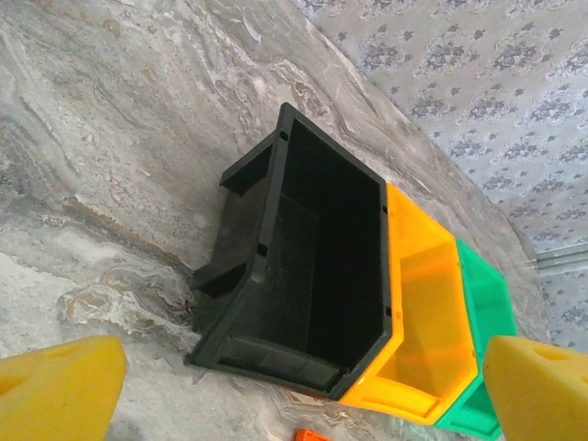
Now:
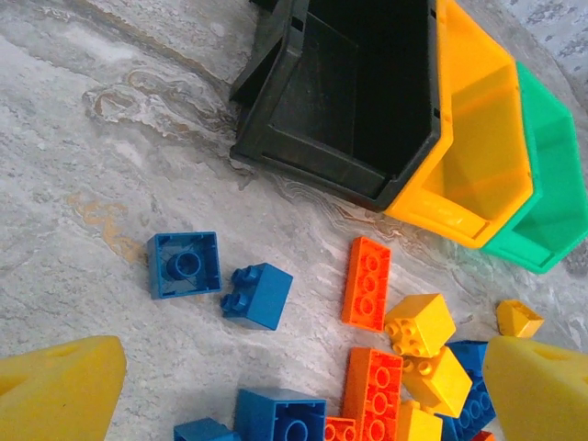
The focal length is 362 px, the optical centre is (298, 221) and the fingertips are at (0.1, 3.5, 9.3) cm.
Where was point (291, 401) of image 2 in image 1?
out of view
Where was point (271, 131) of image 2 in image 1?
[229, 342]
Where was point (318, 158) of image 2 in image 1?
[273, 359]
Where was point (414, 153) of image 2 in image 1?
[368, 349]
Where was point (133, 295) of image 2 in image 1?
out of view
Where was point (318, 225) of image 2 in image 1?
[265, 415]
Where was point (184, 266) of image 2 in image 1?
out of view
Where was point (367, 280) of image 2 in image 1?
out of view
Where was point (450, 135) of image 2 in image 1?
[401, 332]
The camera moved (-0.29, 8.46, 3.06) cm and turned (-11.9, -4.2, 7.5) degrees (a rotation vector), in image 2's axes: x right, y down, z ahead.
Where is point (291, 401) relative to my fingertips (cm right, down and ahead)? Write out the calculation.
Match in image 1: out of view, so can't triangulate
Depth by eye ~ 17.4 cm
Right of the camera ~ -0.3 cm
Down from the camera ~ 8.8 cm
From the fingertips = (right, down, depth) - fingertips = (-0.3, 8.8, 17.4) - (0.1, 3.5, 9.3) = (-0.4, 5.3, 8.1) cm
Would the fingertips close on that exact spot? no
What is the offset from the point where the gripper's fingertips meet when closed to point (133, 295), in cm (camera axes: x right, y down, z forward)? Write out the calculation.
Match in image 1: out of view, so can't triangulate
Depth by eye ~ 18.4 cm
Right of the camera = (x - centre x) * depth / focal length = (133 - 298) * 18.4 / 362 = -8.4 cm
Down from the camera = (y - centre y) * depth / focal length = (295 - 221) * 18.4 / 362 = 3.8 cm
From the fingertips = (right, down, depth) - fingertips = (-8.4, 3.8, 18.4) - (0.1, 3.5, 9.3) = (-8.5, 0.3, 9.1) cm
Would the fingertips close on that exact spot? no
